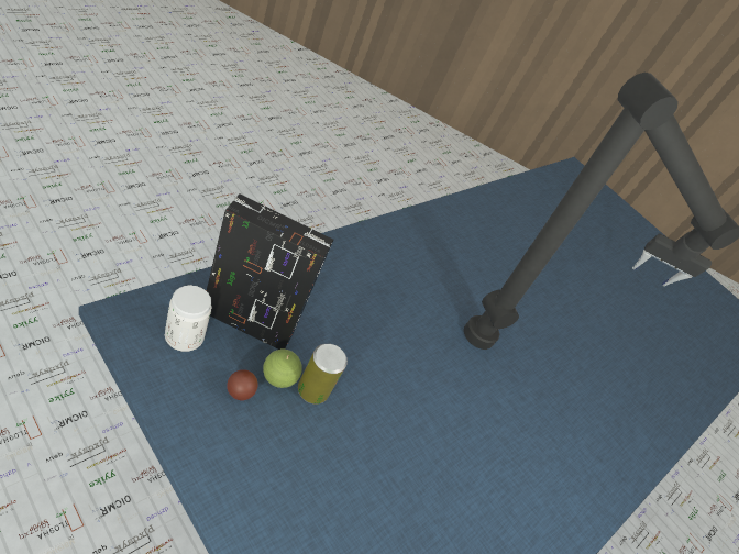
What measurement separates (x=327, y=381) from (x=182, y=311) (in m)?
0.293

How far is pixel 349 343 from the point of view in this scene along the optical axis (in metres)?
1.284

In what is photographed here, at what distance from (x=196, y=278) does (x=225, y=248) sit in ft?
0.748

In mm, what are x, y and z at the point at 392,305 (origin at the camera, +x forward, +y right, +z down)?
(1406, 53, 67)

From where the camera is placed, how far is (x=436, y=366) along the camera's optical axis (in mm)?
1327

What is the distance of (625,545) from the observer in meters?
2.099

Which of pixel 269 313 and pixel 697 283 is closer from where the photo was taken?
pixel 269 313

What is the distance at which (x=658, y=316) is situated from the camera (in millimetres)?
1754

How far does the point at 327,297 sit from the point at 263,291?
26.3cm

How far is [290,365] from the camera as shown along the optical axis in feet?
3.651

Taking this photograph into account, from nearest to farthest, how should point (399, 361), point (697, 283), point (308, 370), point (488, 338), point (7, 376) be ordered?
point (308, 370), point (399, 361), point (488, 338), point (7, 376), point (697, 283)

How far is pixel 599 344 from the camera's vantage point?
1.575 metres

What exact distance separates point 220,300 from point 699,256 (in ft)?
3.366

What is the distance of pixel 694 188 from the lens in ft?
3.535

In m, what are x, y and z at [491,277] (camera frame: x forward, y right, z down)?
(1.603, 0.328, 0.002)

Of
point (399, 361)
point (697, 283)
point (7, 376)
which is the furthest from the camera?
point (697, 283)

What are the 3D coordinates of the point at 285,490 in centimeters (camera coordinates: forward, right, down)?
(102.0, -14.7, 37.3)

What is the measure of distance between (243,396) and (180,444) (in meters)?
0.135

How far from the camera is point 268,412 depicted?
3.632 ft

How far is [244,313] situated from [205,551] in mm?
840

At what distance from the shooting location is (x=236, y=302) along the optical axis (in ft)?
3.777

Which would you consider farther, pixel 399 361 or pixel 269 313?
pixel 399 361
